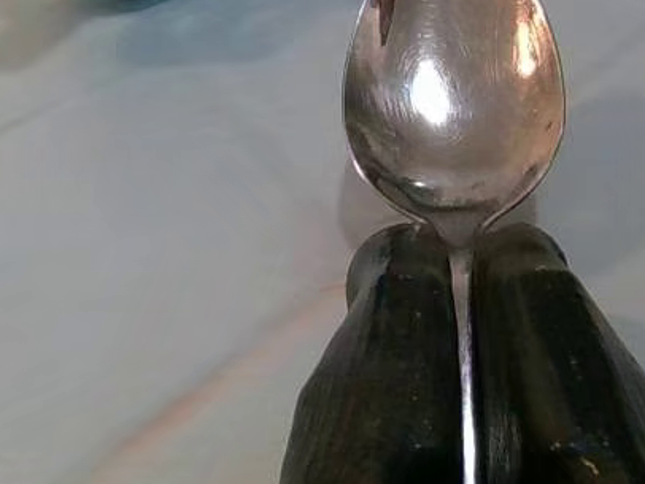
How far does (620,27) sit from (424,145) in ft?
0.319

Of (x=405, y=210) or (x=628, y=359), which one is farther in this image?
(x=405, y=210)

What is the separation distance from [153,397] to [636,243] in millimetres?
90

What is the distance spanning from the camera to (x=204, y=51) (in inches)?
7.60

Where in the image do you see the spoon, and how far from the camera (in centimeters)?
[456, 62], 11.0 centimeters

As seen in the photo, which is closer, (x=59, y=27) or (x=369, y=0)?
(x=369, y=0)

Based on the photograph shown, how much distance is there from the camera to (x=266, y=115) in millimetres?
164

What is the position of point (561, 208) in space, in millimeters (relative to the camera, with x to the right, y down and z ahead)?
(47, -7, 122)

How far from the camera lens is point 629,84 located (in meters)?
0.150

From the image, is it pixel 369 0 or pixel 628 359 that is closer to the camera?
pixel 628 359

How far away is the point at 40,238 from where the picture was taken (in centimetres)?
14.6

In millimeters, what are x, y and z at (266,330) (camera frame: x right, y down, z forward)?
(-10, 16, 116)

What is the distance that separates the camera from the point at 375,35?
0.378ft

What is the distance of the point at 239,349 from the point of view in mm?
115

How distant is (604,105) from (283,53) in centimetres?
9.0

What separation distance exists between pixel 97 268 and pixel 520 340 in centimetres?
9.5

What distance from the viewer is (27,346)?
4.93 inches

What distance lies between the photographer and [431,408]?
6.1cm
